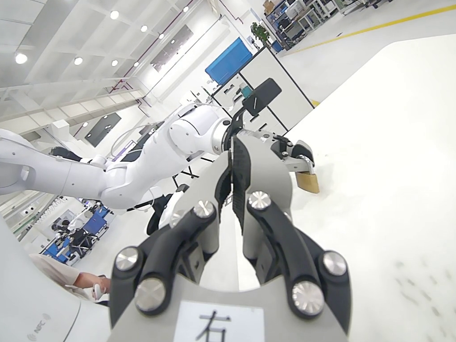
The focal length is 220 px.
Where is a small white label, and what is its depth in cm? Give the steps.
Position in the image: (209, 330)
Endpoints: (176, 327), (264, 335)
Apparent span = √((264 - 176)² + (335 - 327)²) = 88 px
Physical span ≈ 2.3 cm
Depth = focal length · physical span / apparent span = 220 · 2.3 / 88 = 5.7 cm
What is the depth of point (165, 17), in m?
6.424
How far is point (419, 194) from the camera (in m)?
0.239
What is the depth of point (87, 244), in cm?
504.3
